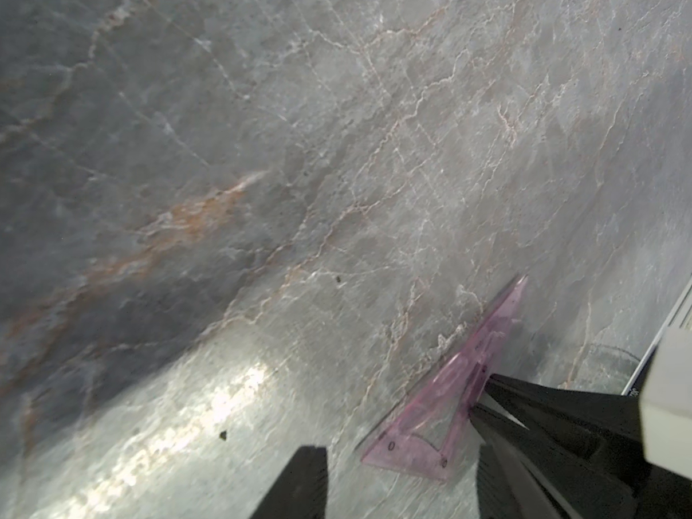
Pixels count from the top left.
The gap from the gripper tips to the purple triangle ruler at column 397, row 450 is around 4 in.
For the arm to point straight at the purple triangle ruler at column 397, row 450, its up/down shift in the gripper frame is 3 in down.
